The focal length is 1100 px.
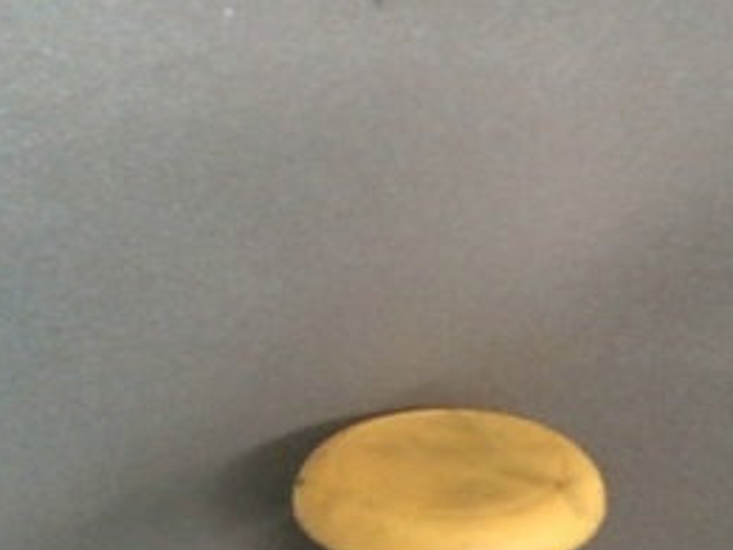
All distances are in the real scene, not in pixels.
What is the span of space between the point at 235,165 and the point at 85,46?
0.074 ft

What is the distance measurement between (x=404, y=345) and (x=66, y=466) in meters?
0.05

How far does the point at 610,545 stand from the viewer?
15.6 cm

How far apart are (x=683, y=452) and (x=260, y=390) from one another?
0.06 metres

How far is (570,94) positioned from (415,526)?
0.06m

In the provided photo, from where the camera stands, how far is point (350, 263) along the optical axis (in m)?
0.15

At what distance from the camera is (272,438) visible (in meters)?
0.15

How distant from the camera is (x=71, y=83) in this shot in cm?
14.3

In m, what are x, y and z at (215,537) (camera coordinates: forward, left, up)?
(0.159, 0.022, -0.038)

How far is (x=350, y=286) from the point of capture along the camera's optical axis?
0.484 ft

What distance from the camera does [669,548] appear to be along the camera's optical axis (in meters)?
0.15

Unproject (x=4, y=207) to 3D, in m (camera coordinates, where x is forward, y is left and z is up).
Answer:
(0.148, 0.046, 0.008)

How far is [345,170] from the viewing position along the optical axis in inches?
5.64

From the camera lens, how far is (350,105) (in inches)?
5.55

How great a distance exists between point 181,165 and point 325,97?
20mm

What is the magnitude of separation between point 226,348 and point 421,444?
0.100 feet

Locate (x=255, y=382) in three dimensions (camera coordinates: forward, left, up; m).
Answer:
(0.152, 0.015, -0.015)

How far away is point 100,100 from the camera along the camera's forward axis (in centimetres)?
14.3
